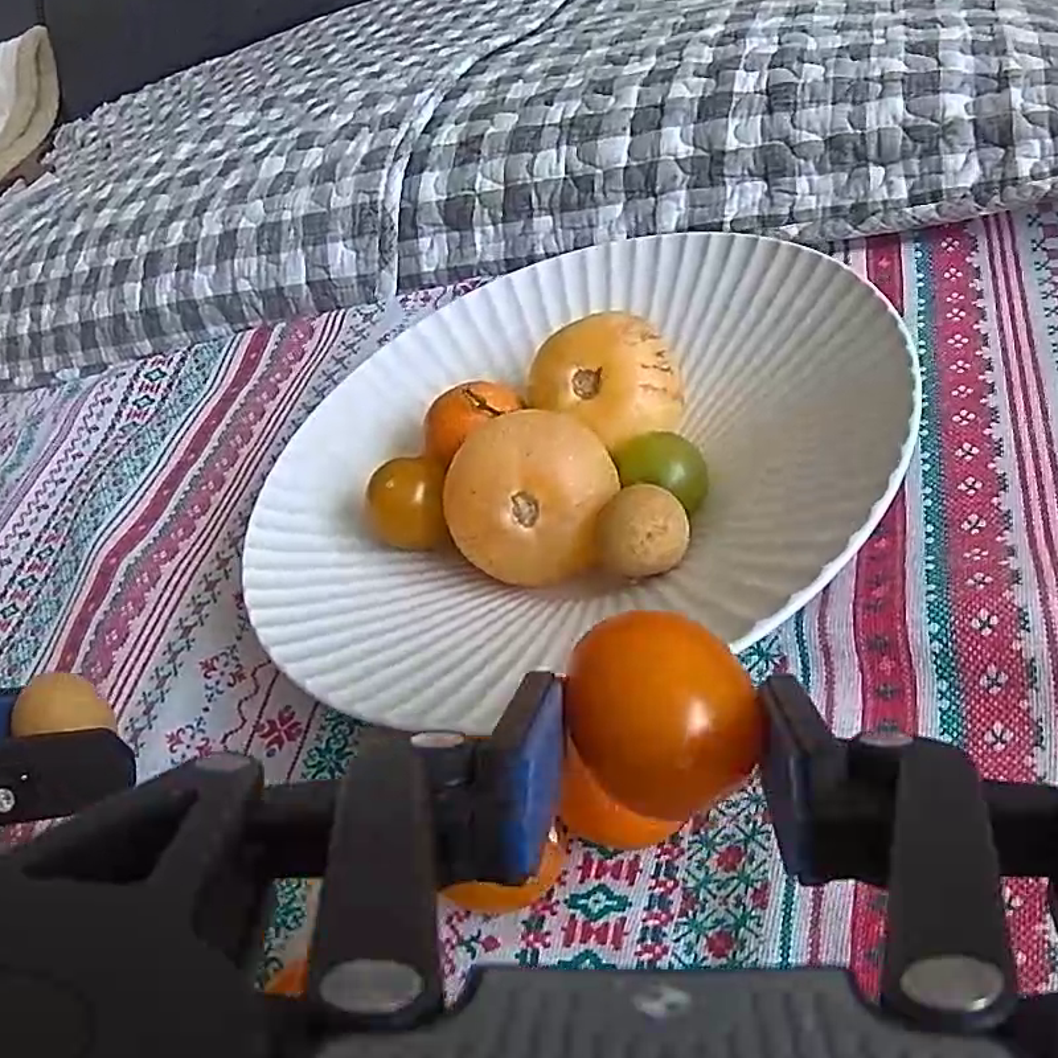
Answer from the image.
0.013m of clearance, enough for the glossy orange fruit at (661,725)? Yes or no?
No
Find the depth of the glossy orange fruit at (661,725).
The glossy orange fruit at (661,725) sits about 13.1cm away.
